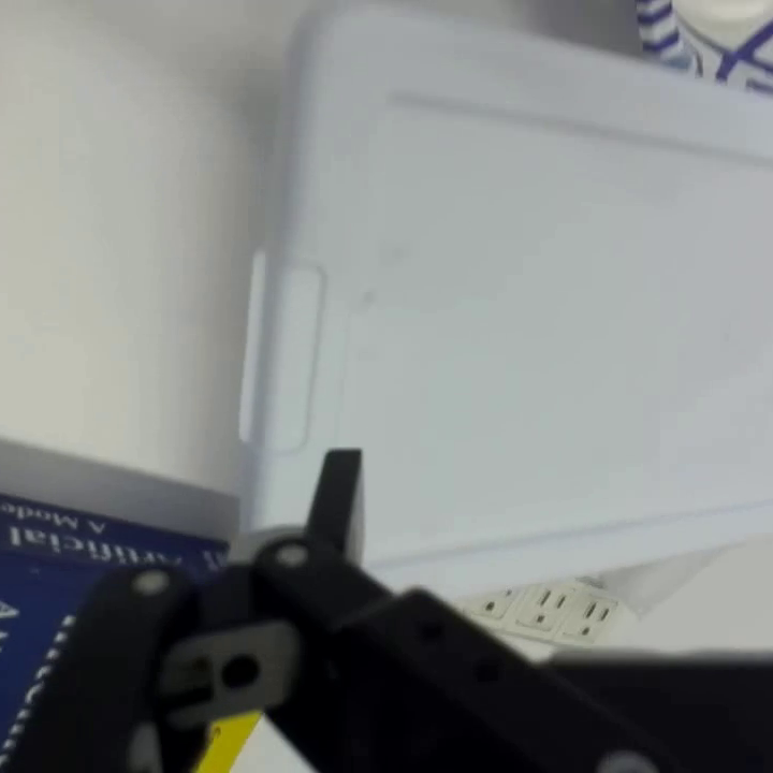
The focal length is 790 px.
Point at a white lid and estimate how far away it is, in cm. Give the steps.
Pixel: (584, 282)
Opposite edges: (527, 579), (632, 63)
Size in the image = sqrt((632 - 527)^2 + (579 - 63)^2) = 527 px
Real size ≈ 19.9 cm
Distance = focal length * real size / size in the image = 790 * 19.9 / 527 = 29.8 cm
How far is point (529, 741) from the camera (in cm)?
7.3
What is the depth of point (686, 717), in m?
0.09
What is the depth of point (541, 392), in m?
0.30
